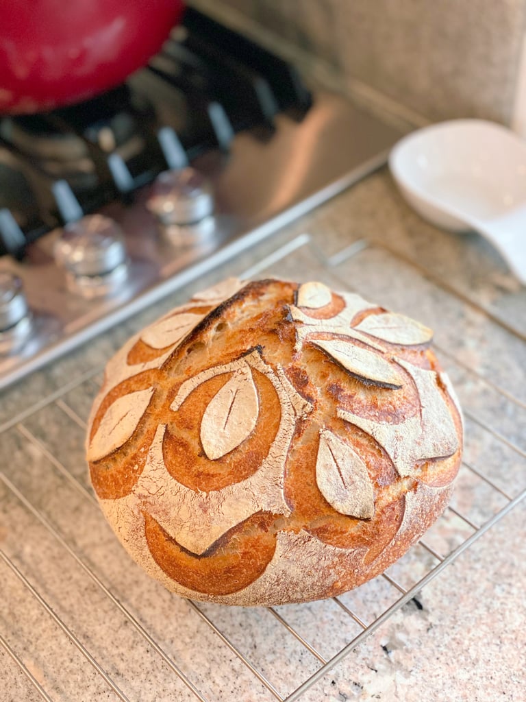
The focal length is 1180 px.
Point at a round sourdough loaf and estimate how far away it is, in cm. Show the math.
Location: (272, 441)
Edge pixels: (92, 472), (460, 413)
Size in the image = √((460 - 92)² + (472 - 413)²) = 373 px
Physical size ≈ 22.5 cm
Distance from the camera = focal length · physical size / size in the image = 1180 · 22.5 / 373 = 71.2 cm
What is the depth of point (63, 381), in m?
0.913
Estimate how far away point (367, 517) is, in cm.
69.7
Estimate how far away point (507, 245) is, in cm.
92.8
